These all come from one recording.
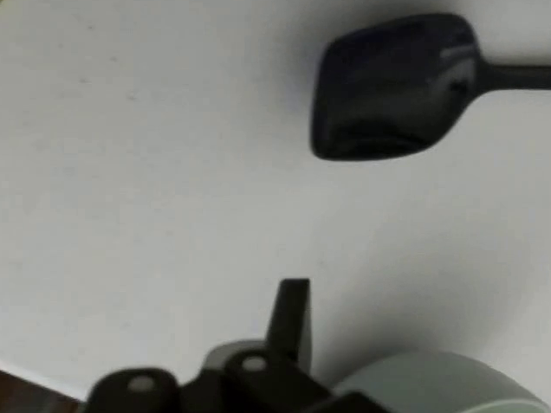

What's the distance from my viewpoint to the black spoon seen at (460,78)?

23.3 cm

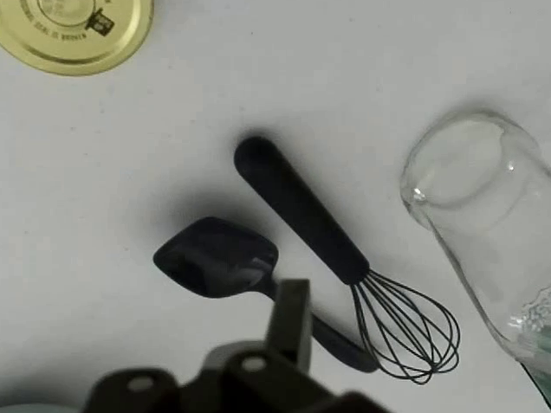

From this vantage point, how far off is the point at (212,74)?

32.2 cm

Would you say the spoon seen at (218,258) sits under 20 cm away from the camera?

No

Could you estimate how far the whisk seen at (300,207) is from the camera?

36.5 cm

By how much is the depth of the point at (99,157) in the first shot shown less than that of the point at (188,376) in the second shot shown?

23.4 cm

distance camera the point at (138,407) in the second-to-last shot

10.4 cm

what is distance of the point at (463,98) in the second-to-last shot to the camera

23.8 cm

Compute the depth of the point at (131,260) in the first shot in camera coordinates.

24.9 cm

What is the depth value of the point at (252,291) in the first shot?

28.1 cm

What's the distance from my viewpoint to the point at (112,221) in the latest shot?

36.1 cm

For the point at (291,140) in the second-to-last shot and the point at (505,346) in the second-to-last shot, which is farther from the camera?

The point at (505,346) in the second-to-last shot

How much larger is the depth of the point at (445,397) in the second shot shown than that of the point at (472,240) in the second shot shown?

24.2 cm

